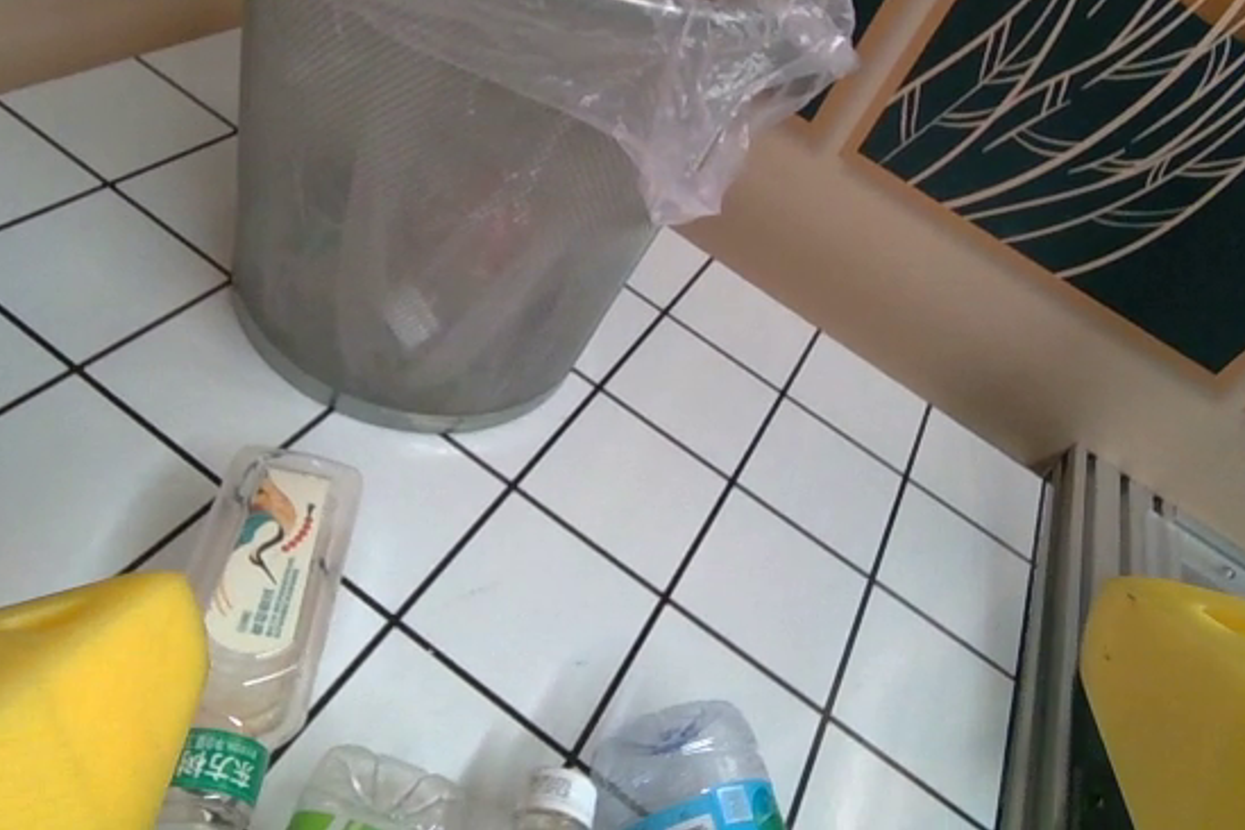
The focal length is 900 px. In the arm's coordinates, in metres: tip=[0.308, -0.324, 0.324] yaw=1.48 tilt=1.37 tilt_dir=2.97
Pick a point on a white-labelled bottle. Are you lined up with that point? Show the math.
White-labelled bottle: at (273, 572)
Spot straight below the gripper: below the picture
Offset right in the picture ≈ -0.052 m
Offset up in the picture ≈ 0.147 m
Picture right, in the arm's axes = (cos(yaw), sin(yaw)) = (cos(1.48), sin(1.48)) = (0.091, 0.996)
Picture up, in the arm's axes = (-sin(yaw), cos(yaw)) = (-0.996, 0.091)
Move = offset right * picture right + offset up * picture up = -0.052 * (0.091, 0.996) + 0.147 * (-0.996, 0.091) = (-0.151, -0.038) m
Goal = tip + move = (0.308, -0.324) + (-0.151, -0.038) = (0.157, -0.362) m
Length of the move = sqrt((-0.151)^2 + (-0.038)^2) = 0.156 m
Lined up (within 0.02 m)? 0.156 >= 0.02, so no
